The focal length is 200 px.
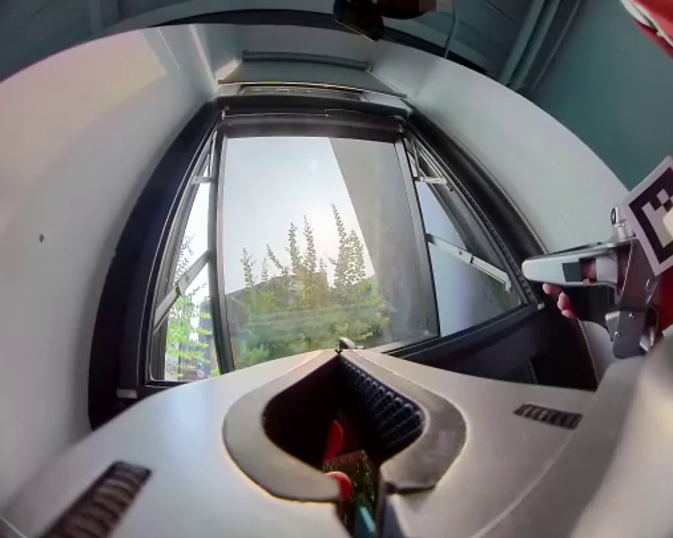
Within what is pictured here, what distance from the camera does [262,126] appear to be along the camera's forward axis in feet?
1.85

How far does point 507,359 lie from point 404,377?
32.0 cm

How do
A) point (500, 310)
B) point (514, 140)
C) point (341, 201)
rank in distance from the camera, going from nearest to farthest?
point (514, 140)
point (500, 310)
point (341, 201)

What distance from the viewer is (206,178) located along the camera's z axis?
48.5 cm

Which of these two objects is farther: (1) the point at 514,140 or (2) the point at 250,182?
(2) the point at 250,182

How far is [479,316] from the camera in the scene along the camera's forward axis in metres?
0.55

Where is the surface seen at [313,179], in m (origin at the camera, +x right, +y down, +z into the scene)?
(-0.078, -0.293, 0.623)

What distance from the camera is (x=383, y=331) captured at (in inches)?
25.05

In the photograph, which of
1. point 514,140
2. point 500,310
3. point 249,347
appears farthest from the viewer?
point 249,347

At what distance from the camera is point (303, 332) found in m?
0.58

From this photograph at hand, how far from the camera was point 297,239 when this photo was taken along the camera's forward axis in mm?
592

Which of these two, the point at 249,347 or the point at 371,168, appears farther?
the point at 371,168

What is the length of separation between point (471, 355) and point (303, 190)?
60.4 cm

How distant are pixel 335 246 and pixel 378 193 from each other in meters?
0.26

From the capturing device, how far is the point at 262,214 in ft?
1.88

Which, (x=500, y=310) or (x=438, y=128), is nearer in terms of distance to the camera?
(x=500, y=310)

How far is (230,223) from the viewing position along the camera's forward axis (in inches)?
21.60

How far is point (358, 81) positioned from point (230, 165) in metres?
0.77

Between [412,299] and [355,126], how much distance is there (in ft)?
2.15

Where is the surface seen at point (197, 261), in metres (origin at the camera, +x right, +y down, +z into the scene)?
(-0.339, -0.014, 0.440)

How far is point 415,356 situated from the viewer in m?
0.23

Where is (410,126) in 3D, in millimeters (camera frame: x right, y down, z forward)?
(271, -522, 610)

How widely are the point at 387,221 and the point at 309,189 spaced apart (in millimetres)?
288
